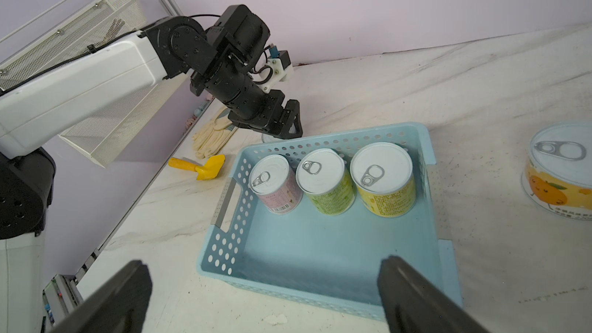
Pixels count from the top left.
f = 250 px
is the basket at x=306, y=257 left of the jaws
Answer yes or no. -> No.
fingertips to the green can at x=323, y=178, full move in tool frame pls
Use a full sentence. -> In the end effector's own frame, reaching the green can at x=323, y=178 takes a move of 8.7 cm to the right, 13.1 cm down and 23.0 cm forward.
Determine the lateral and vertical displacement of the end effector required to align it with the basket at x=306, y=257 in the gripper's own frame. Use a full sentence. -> To line the gripper up with the basket at x=306, y=257 in its own frame, it should move 6.3 cm to the right and 22.8 cm down.
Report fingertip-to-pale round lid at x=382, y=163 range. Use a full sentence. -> The pale round lid at x=382, y=163 is located 28.3 cm from the end effector's fingertips.
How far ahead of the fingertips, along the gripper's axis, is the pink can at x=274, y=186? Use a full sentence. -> The approach-axis offset between the TCP and the pink can at x=274, y=186 is 25.2 cm.
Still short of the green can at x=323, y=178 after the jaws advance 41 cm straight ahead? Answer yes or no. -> No.
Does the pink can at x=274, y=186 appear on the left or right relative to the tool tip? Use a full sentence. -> To reach the pink can at x=274, y=186, the hand has to go right.
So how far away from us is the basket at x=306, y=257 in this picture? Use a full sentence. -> From the lens, the basket at x=306, y=257 is about 36.1 cm away.
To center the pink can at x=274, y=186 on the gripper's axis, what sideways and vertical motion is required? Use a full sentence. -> The in-plane displacement from the gripper axis to the pink can at x=274, y=186 amounts to 1.8 cm to the right and 16.2 cm down.
